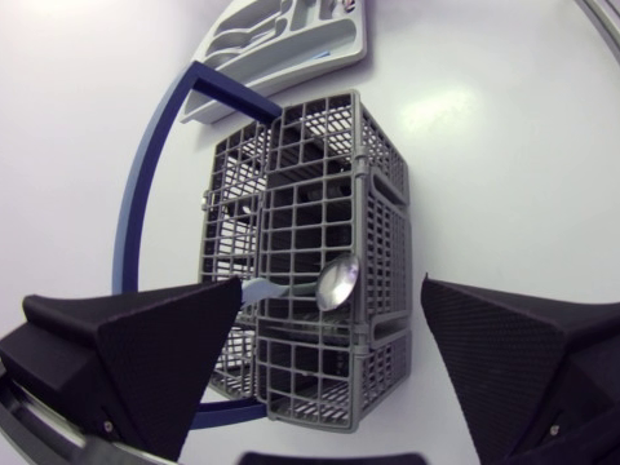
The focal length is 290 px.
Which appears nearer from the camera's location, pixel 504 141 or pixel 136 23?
pixel 504 141

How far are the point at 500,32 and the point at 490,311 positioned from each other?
34.5cm

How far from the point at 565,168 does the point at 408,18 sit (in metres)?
0.281

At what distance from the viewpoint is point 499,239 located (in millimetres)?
211

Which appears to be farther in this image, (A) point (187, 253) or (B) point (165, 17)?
(B) point (165, 17)

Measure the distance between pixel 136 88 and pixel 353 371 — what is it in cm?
79.7

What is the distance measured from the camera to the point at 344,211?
0.175 meters

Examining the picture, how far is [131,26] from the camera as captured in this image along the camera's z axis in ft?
1.820

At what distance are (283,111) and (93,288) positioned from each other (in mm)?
570

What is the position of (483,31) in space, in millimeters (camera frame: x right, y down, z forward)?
(201, -234, 238)

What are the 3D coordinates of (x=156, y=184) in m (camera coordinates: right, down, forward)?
(-0.353, -0.104, 0.601)

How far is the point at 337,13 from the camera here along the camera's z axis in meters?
0.367

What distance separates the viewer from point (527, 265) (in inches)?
7.58

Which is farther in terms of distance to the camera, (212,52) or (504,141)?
(212,52)

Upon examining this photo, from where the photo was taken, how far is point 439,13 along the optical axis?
27.5cm

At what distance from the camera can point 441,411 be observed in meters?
0.207

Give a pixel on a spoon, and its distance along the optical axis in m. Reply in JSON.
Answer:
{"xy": [337, 280], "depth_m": 0.145}

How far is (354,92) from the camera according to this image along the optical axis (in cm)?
17.7
